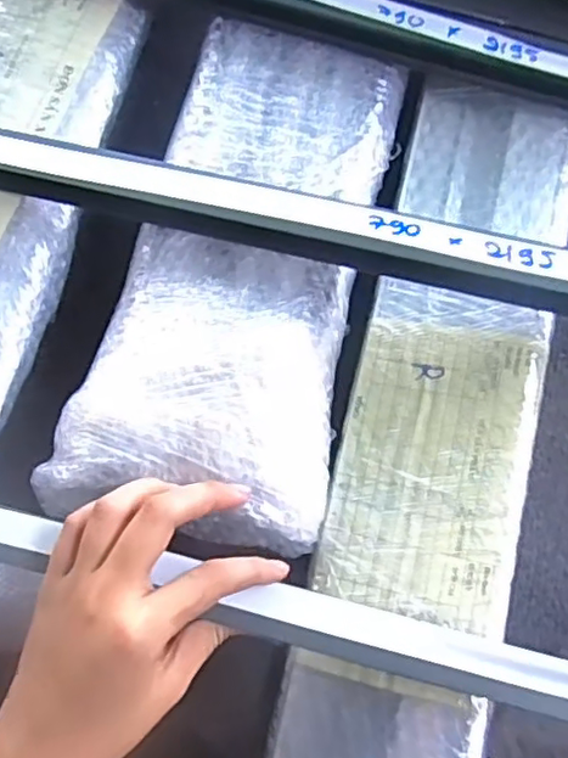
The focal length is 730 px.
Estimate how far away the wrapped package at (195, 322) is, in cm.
40.9
